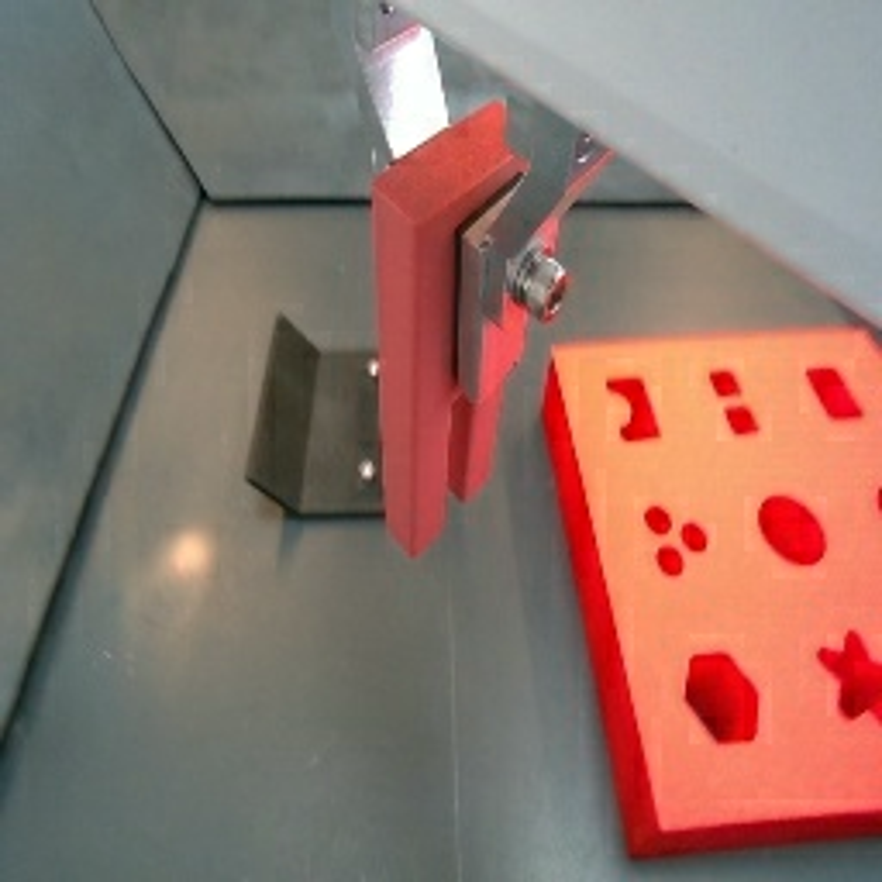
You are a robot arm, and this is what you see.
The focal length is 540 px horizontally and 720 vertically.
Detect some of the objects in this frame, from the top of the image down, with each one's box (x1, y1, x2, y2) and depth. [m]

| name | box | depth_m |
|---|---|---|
| black metal bracket | [245, 314, 382, 517] | 0.388 |
| red shape sorting board | [544, 331, 882, 854] | 0.312 |

